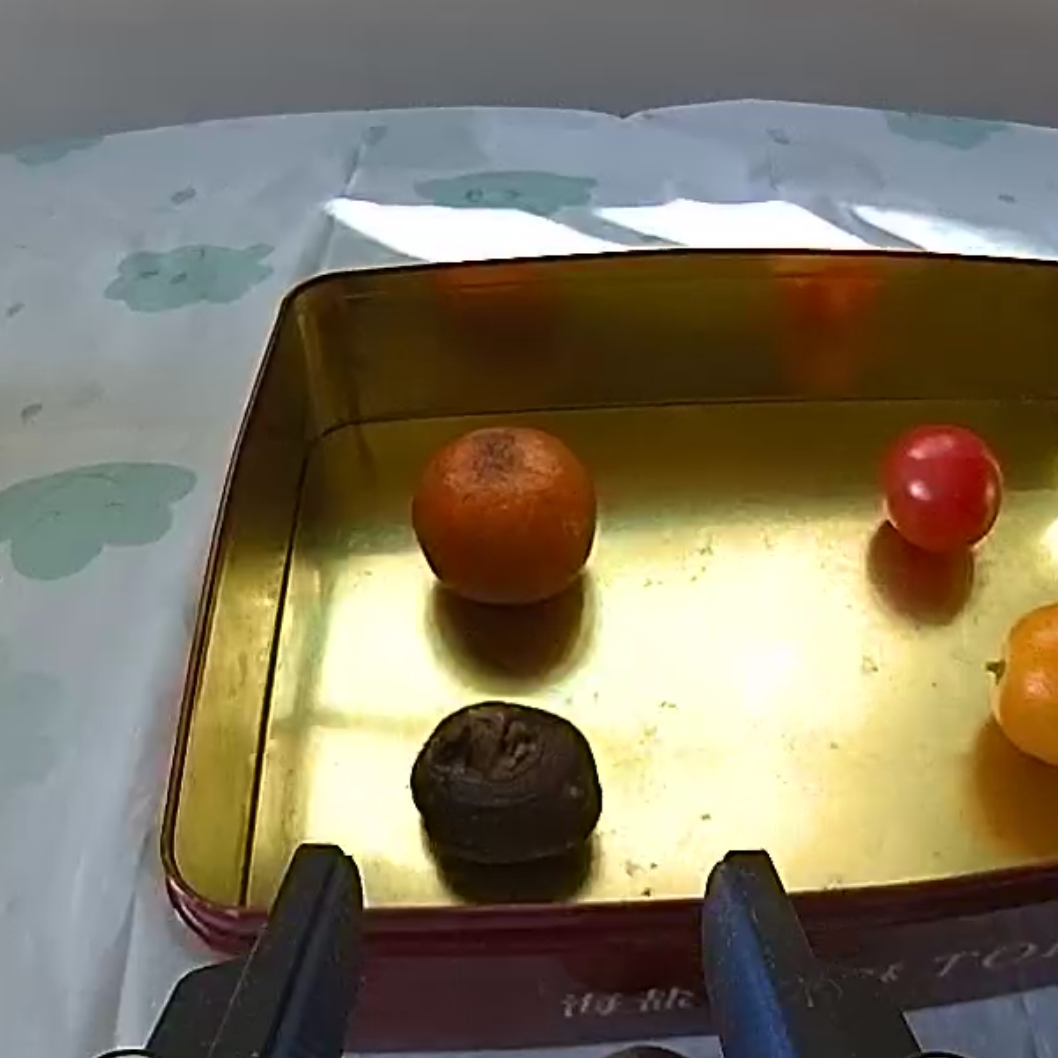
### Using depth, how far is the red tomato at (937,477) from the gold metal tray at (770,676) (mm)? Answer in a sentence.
The 3D distance between the red tomato at (937,477) and the gold metal tray at (770,676) comes to 63 millimetres.

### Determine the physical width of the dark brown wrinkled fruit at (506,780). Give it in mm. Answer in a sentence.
The real-world width of the dark brown wrinkled fruit at (506,780) is close to 34 millimetres.

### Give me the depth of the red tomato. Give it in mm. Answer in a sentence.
Judging by eye, the red tomato is 241 millimetres from the camera.

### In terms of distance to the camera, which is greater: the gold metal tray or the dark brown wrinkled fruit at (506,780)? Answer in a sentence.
Of the gold metal tray and the dark brown wrinkled fruit at (506,780), the more remote from the camera is the gold metal tray.

